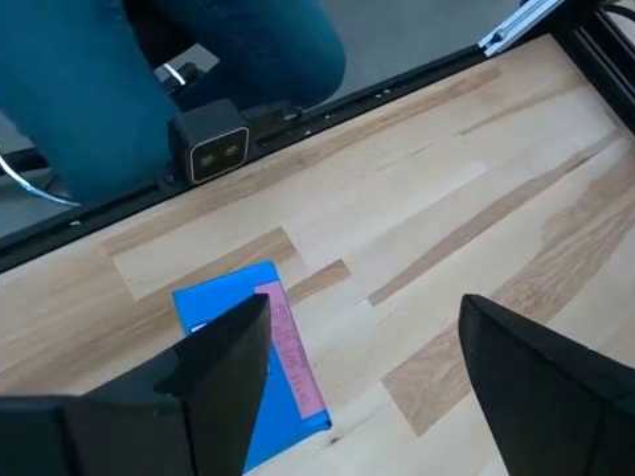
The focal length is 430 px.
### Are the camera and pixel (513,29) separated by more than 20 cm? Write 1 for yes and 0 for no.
1

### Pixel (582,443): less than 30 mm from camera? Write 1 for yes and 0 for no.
0

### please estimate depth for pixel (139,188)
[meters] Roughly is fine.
Approximately 0.30 m

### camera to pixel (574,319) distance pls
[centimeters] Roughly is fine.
Approximately 36 cm

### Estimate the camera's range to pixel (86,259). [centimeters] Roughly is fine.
Approximately 28 cm

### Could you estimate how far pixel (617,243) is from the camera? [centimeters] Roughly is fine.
Approximately 40 cm

